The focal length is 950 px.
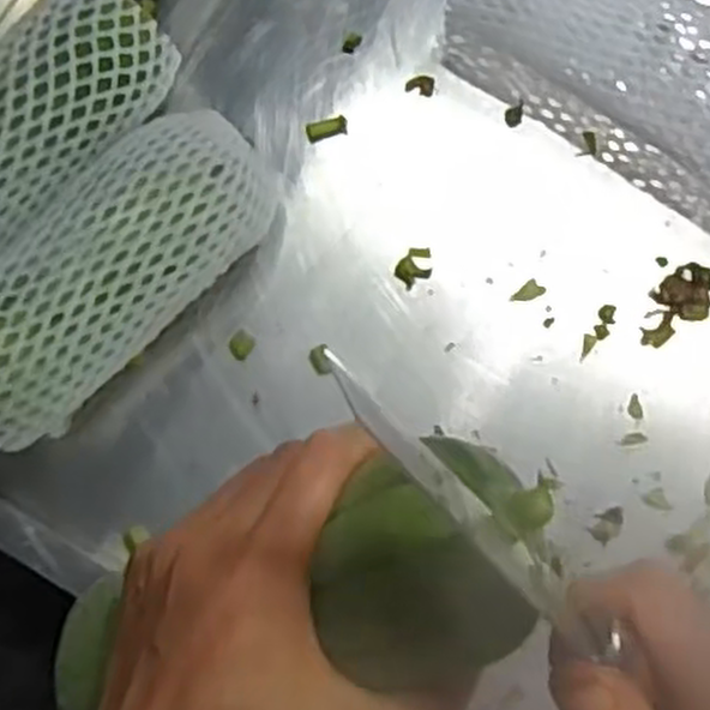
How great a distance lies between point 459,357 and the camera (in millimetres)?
488

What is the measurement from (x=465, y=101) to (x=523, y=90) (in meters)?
0.03

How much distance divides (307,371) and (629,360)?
0.535 feet

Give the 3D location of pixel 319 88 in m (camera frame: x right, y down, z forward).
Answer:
(-0.019, -0.146, 0.504)

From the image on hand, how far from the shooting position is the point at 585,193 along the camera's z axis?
49.7cm

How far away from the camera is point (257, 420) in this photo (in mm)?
483

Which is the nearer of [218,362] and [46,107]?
[46,107]

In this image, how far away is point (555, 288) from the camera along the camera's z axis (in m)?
0.49

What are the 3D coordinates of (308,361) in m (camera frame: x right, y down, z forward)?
(-0.023, 0.002, 0.486)

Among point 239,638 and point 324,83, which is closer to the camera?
point 239,638

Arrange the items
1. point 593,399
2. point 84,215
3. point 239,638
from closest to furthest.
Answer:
point 239,638 → point 84,215 → point 593,399

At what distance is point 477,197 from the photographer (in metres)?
0.50

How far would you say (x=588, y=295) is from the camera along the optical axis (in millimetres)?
488

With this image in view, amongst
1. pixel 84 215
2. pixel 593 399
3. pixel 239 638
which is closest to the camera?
pixel 239 638

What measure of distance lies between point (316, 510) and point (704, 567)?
265mm

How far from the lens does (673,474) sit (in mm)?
477

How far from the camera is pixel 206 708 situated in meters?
0.27

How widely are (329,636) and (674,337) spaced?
0.28 meters

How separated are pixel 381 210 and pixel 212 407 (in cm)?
13.3

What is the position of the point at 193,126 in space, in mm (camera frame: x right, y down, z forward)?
(-75, -107, 432)

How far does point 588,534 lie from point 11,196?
319 millimetres

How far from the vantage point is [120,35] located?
439 millimetres
